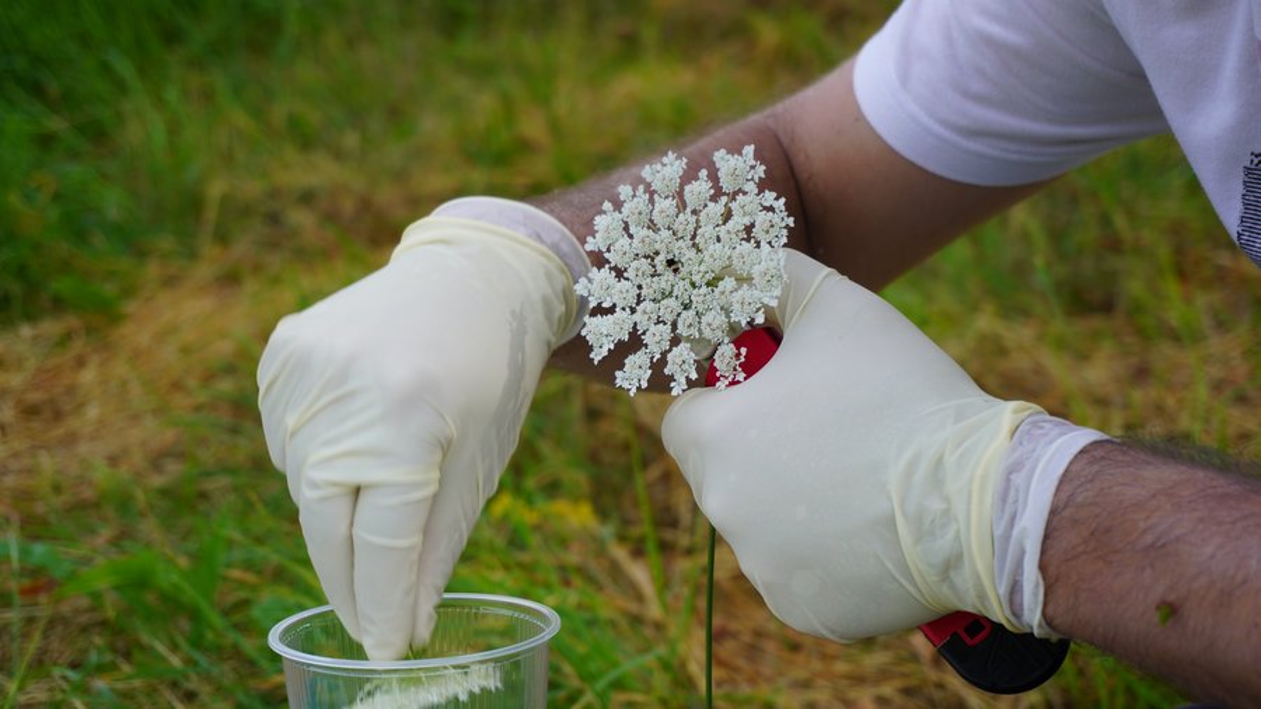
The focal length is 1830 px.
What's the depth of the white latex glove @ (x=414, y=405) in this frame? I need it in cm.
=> 63.9 cm
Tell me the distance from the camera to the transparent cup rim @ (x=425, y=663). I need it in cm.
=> 59.4 cm
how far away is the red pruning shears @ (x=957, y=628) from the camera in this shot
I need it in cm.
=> 64.8 cm
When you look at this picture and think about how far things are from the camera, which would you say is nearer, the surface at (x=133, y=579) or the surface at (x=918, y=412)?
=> the surface at (x=918, y=412)
